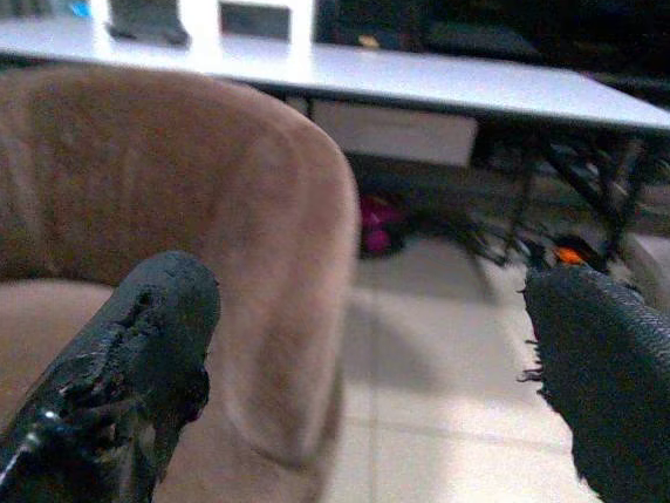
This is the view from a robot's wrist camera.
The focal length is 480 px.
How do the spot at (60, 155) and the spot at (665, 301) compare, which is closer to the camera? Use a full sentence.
Of the spot at (60, 155) and the spot at (665, 301), the shallower in depth is the spot at (60, 155).
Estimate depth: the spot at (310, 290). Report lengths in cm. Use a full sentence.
Relative to the camera, the spot at (310, 290) sits at a depth of 51.0 centimetres.
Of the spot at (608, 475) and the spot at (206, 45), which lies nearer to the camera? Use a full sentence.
Of the spot at (608, 475) and the spot at (206, 45), the shallower in depth is the spot at (608, 475).
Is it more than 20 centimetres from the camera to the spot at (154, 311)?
No
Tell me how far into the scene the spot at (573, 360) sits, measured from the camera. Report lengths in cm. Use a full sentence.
In this image, the depth of the spot at (573, 360) is roughly 8.5 centimetres.
